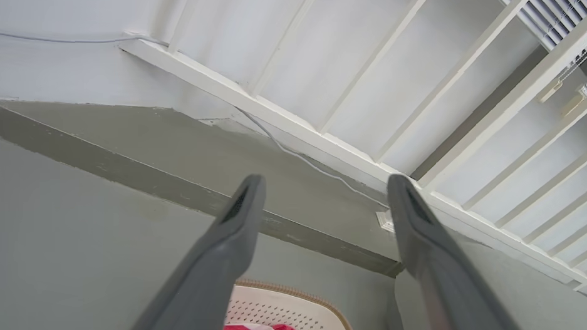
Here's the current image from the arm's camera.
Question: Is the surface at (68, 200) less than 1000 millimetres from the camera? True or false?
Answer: True

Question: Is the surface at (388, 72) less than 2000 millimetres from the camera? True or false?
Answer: True

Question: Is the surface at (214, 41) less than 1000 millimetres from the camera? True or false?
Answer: True

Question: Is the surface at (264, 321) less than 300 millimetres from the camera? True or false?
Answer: False

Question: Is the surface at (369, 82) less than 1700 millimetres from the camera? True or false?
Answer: True

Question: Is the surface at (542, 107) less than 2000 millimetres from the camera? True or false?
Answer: True

